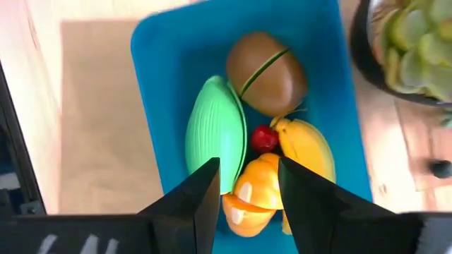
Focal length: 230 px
### A gripper heading camera-right to come level with the yellow banana halts here. Which error is this, overshot or stopped short?
A. overshot
B. stopped short
B.

### Mirror this picture across its vertical midline: is the yellow banana now left or right of centre?
A. right
B. left
B.

